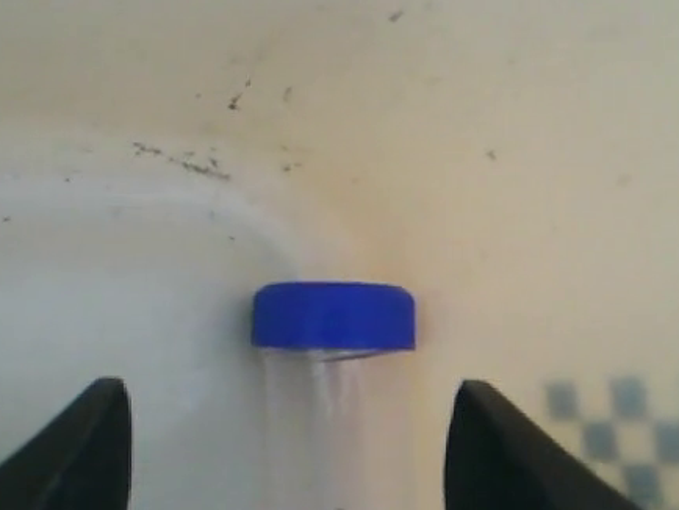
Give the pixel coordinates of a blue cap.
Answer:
(334, 318)

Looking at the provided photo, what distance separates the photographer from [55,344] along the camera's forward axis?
0.479ft

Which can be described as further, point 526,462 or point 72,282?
point 72,282

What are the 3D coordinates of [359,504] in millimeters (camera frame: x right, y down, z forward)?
(4, 52, 164)

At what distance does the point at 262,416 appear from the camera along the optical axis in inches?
6.29

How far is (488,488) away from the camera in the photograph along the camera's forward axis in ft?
0.309

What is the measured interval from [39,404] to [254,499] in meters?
0.046

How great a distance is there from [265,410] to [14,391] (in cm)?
4.9

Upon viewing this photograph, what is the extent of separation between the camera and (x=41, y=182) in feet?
0.499

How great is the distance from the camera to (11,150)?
0.494 feet

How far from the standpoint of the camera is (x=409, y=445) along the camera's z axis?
0.553 feet

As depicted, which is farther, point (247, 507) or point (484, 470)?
point (247, 507)

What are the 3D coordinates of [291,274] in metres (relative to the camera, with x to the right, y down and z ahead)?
(-0.011, 0.004, 0.170)

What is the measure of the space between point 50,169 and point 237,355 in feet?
0.176

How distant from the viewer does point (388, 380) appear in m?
0.172

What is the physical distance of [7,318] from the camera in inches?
5.66

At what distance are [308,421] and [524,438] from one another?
0.072m
